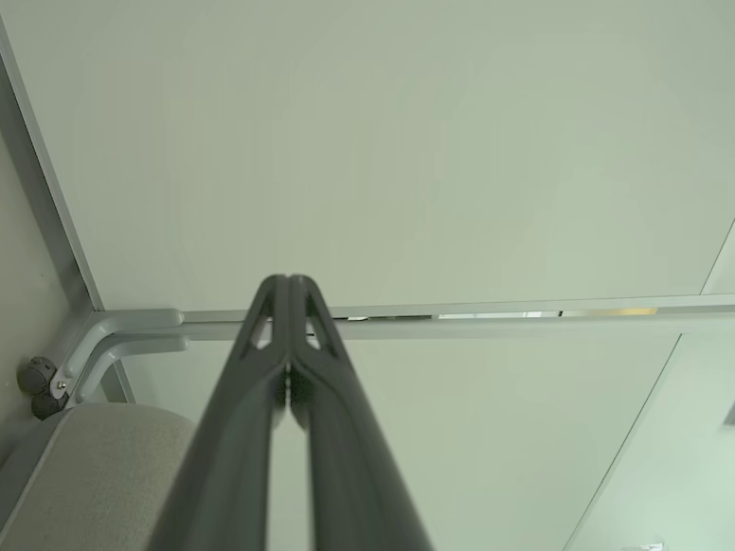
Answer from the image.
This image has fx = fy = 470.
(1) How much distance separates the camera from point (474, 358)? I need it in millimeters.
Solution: 1012
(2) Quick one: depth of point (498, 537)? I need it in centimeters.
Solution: 143.6
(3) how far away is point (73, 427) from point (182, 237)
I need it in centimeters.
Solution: 35.2
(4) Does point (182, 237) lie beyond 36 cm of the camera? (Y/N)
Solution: Y
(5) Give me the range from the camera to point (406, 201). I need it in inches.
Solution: 31.1
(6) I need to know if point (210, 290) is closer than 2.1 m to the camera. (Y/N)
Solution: Y
